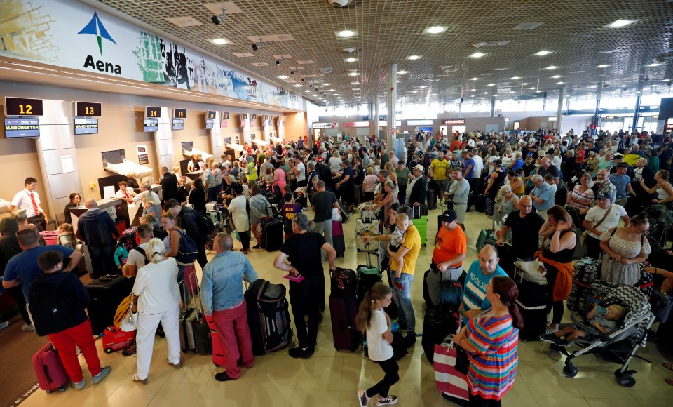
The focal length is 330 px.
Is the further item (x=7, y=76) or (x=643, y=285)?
(x=7, y=76)

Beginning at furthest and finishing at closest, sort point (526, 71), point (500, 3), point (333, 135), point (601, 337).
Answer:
point (333, 135) > point (526, 71) > point (500, 3) > point (601, 337)

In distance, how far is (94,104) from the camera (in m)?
7.93

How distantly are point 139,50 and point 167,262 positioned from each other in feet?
16.3

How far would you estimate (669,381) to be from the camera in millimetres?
3111

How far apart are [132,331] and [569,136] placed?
20.9 m

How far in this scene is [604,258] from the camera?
3906 mm

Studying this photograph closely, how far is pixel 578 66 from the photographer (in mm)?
12875

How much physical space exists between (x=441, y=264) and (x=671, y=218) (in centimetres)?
450

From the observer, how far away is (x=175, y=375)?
3506 millimetres

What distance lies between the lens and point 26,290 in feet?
12.4

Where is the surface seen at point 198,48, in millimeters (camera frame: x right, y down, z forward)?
(-3450, -3871, 8328)

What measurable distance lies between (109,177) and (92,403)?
7199 mm

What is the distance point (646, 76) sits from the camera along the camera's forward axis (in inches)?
633

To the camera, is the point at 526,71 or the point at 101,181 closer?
the point at 101,181

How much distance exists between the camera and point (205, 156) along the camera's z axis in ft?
42.7

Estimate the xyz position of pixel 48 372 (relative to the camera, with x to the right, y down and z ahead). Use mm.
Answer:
(-2816, 1653, 3246)

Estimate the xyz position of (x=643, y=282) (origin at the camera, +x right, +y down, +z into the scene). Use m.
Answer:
(3.36, 0.86, 3.65)

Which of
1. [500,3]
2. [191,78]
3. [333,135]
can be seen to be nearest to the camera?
[500,3]

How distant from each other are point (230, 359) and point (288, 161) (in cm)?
794

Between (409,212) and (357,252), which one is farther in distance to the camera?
(357,252)

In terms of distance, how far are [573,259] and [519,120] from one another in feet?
105

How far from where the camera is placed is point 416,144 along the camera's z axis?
15.6 metres
